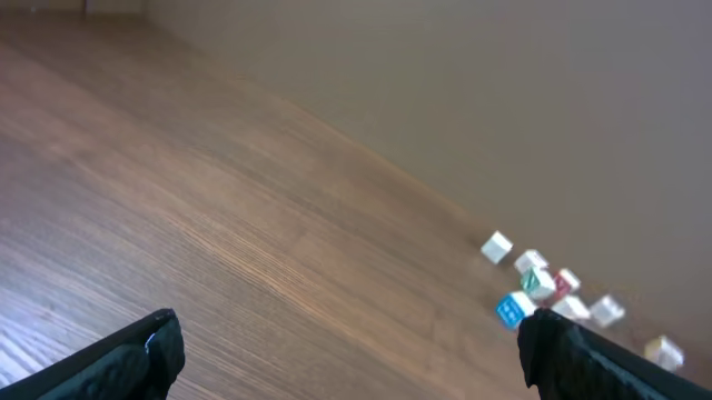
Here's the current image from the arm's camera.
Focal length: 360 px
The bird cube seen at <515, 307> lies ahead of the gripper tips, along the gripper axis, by 25.9 cm.
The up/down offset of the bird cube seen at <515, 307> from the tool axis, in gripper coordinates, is 23.1 cm down.
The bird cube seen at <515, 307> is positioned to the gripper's right.
